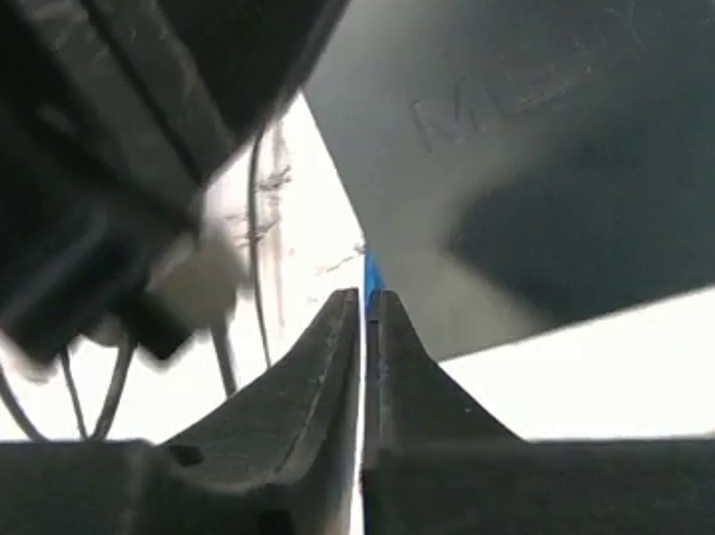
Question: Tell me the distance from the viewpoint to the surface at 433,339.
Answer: 17.9 centimetres

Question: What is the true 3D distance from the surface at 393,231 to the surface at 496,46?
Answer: 4.8 centimetres

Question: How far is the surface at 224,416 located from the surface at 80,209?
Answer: 3.4 centimetres

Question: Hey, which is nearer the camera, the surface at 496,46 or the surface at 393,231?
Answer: the surface at 496,46

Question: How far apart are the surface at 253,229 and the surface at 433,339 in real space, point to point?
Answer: 8.8 centimetres

